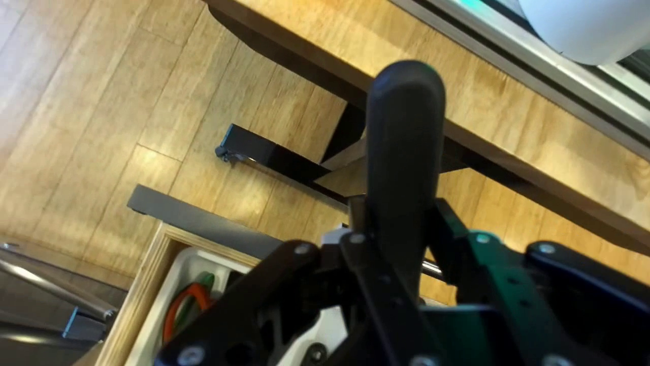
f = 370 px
Measured from the camera, the spot at 137,320 is 32 centimeters away.
The depth of the spot at 33,233 is 105 centimeters.
In this image, the depth of the spot at 311,179 is roughly 111 centimeters.
Between the spot at 593,279 and the spot at 229,151, the lens is nearest to the spot at 593,279.
The camera's distance to the spot at 254,178 is greater than its distance to the spot at 379,143 by 103 centimeters.
Measured point to point, the spot at 311,179 and the spot at 33,233 are 80 centimeters apart.
